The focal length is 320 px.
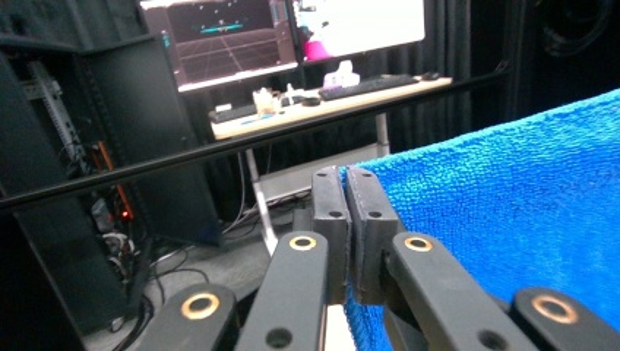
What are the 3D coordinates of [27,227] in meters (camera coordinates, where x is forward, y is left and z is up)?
(1.058, 0.952, -0.173)

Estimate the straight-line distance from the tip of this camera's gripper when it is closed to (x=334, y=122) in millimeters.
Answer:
961

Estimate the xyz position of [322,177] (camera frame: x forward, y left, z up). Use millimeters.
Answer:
(116, -4, -1)

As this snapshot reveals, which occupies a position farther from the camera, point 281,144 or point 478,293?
point 281,144

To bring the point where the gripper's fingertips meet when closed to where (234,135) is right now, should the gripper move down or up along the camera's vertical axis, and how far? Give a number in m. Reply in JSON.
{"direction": "up", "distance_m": 0.147}

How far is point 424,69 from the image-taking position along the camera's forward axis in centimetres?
223.9

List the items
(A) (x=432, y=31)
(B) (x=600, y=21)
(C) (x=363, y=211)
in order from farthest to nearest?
(A) (x=432, y=31) → (B) (x=600, y=21) → (C) (x=363, y=211)

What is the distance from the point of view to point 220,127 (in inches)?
46.49

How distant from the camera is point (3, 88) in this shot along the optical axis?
966 millimetres

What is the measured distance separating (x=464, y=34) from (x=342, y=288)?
8.500 ft

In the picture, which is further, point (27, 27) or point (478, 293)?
point (27, 27)

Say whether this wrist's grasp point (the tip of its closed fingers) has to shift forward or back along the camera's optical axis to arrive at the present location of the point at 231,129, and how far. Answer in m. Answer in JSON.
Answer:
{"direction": "forward", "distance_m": 0.995}

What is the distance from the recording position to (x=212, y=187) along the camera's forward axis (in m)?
1.898

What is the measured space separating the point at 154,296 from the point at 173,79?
1.003m

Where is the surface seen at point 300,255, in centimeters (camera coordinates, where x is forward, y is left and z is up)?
(6.8, 0.2, -1.7)

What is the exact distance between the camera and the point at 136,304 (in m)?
1.326

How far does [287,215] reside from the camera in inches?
77.92

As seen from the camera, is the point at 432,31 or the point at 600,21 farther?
the point at 432,31

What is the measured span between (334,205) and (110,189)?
1.875 m

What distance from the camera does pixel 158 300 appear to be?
146.4 cm

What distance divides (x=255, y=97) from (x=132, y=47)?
0.572 meters

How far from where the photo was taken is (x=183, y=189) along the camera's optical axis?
58.87 inches

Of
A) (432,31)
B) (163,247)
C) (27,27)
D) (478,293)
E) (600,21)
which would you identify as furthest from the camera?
(432,31)

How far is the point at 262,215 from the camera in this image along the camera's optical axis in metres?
1.633

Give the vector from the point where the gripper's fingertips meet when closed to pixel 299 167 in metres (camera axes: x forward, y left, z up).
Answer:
(1.582, 0.070, 0.052)

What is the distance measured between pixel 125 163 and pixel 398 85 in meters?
1.418

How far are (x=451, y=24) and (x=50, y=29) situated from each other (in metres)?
2.330
